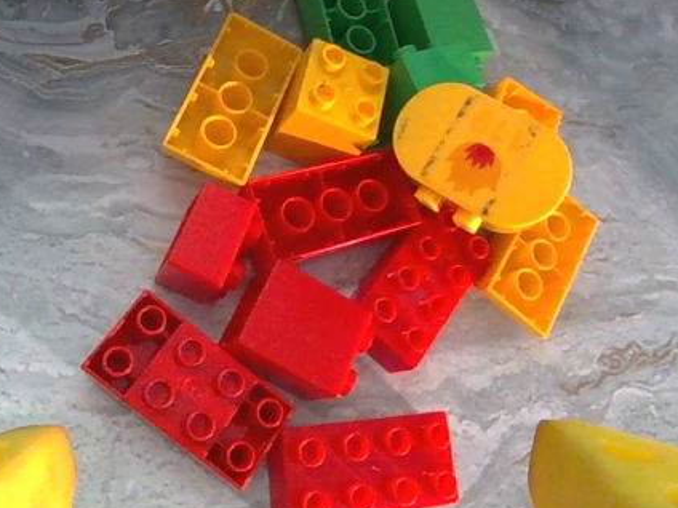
Pointing the fingers straight at the green lego at (x=451, y=63) calls for a shift of 5.7 centimetres to the right and 2.5 centimetres up.
Between the green brick at (x=341, y=2) and the orange lego at (x=216, y=134), the end effector is closest to the orange lego.
Along where the gripper points, the separation between its tips and the green lego at (x=451, y=63) is 17.0 centimetres.
